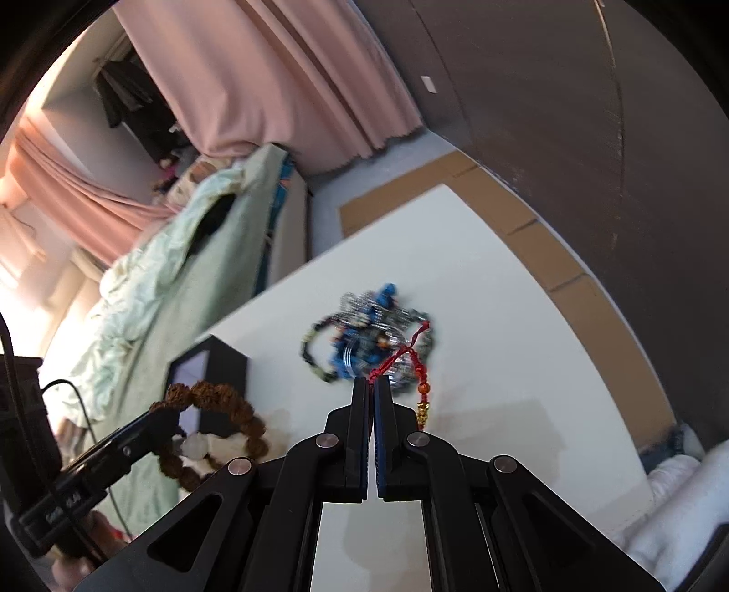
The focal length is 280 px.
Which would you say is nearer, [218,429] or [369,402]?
[369,402]

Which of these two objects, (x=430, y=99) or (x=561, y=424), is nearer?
(x=561, y=424)

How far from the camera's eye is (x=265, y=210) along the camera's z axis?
2.862 ft

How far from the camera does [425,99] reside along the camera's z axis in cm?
108.6

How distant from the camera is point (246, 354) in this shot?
31.1 centimetres

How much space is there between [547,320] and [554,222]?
696 millimetres

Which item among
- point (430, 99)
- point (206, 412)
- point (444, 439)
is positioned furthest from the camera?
point (430, 99)

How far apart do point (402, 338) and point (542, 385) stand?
0.354ft

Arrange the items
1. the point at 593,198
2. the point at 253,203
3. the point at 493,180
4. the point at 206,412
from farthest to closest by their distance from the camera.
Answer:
1. the point at 493,180
2. the point at 253,203
3. the point at 593,198
4. the point at 206,412

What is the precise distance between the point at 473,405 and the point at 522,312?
0.07 meters

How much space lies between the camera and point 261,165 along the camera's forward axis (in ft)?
3.34

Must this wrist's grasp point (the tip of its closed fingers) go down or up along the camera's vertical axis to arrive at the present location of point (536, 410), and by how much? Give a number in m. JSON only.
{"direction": "down", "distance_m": 0.021}

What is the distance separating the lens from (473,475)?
0.217 feet

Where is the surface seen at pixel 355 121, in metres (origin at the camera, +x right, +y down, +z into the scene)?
(-0.068, -1.057, 1.276)

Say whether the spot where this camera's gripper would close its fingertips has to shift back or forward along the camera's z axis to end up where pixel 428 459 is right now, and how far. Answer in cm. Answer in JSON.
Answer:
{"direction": "back", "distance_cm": 6.0}

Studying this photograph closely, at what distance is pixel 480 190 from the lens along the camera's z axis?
909mm

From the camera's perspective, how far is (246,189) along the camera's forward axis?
2.771ft

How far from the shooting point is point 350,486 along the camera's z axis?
0.216ft

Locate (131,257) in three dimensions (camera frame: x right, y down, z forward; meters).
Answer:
(-1.258, -0.303, 1.073)

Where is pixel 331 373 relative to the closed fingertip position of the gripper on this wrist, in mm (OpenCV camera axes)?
(-32, 13, 103)

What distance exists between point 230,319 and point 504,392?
1.187 ft

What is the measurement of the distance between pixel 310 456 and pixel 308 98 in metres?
1.62

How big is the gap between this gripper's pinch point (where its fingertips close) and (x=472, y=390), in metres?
0.08

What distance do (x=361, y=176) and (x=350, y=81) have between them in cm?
56.5

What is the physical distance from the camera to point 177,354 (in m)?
0.42

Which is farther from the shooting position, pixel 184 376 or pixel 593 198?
pixel 593 198

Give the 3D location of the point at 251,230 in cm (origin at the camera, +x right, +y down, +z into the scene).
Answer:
(-33.3, -23.9, 73.1)
